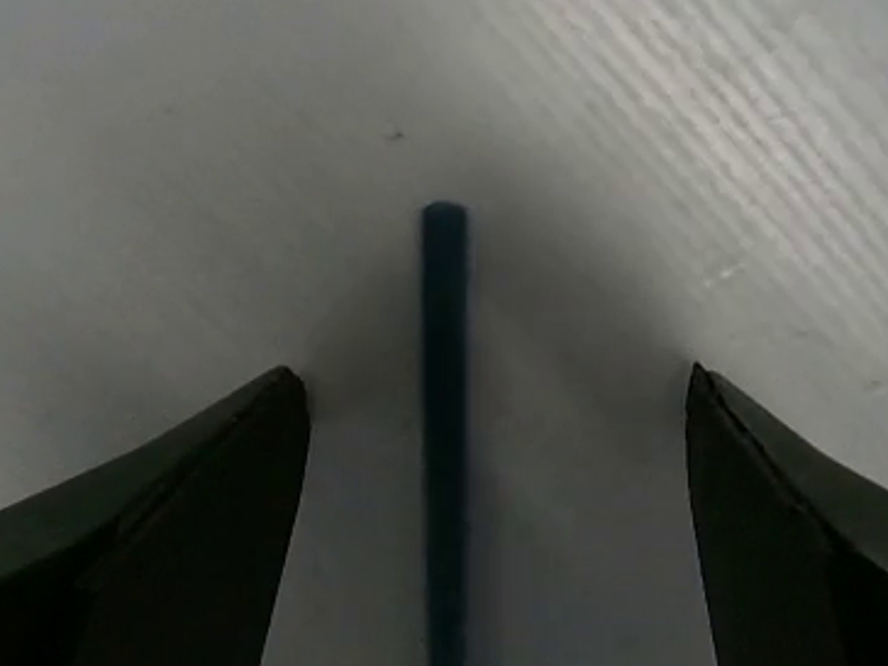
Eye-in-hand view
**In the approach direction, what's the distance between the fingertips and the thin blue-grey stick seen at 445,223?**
Estimated 2cm.

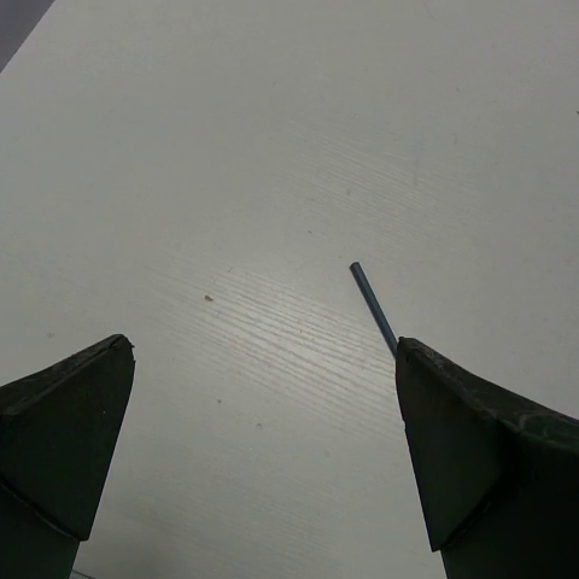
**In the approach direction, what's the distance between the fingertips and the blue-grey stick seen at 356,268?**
Estimated 18cm.

